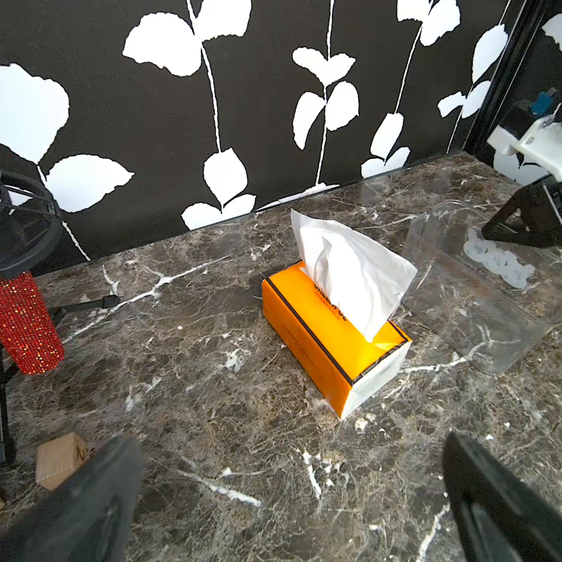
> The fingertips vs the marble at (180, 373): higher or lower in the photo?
In the photo, the fingertips appear lower than the marble at (180, 373).
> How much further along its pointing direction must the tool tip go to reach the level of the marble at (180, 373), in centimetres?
21.9cm ahead.
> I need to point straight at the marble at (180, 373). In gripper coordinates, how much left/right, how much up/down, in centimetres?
Move 12.9cm left and 18.2cm down.
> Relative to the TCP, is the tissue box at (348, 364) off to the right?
yes
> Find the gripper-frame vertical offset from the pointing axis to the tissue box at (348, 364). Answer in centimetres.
The gripper should go 12.6cm down.
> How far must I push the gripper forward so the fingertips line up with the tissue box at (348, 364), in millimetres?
Close to 170mm.
